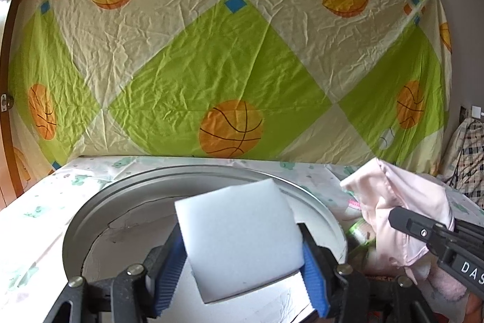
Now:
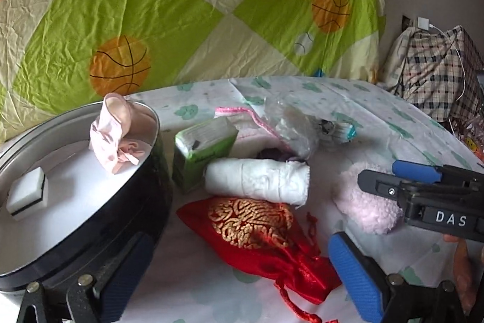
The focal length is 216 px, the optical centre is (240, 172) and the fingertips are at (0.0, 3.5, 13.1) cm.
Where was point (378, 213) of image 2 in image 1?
[457, 285]
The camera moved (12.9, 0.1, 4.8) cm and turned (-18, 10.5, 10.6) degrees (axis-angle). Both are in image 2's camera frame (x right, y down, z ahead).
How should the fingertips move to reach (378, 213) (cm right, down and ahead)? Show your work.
In image 1: (457, 285)
Lens distortion: too large to triangulate
Estimated depth: about 15.1 cm
Right of the camera: about 11.6 cm
Down from the camera: about 3.4 cm
From the fingertips = (right, down, depth) - fingertips = (11.6, 3.4, 15.1) - (0.0, 3.5, 13.1) = (11.6, -0.1, 2.0) cm
Between the fingers? no
